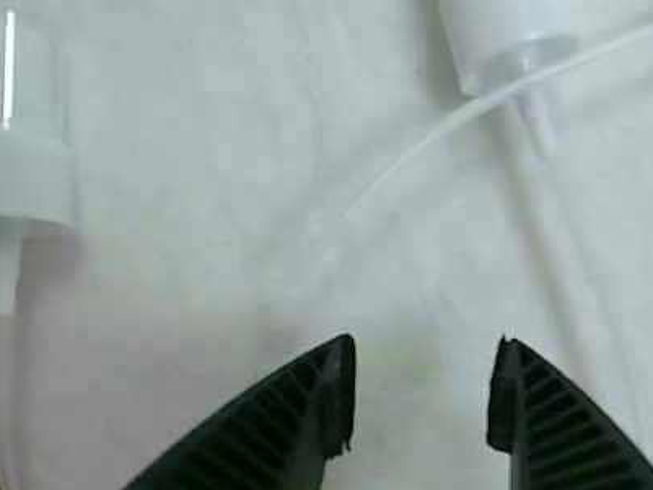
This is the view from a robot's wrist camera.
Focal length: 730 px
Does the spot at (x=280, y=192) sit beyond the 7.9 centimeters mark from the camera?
yes

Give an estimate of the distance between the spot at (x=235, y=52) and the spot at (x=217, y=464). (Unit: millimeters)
97 millimeters

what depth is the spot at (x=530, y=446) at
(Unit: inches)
4.0 inches

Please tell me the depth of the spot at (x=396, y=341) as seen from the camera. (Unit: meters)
0.150 meters

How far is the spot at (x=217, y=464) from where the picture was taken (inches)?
3.9 inches

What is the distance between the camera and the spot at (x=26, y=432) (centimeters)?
16.3 centimeters

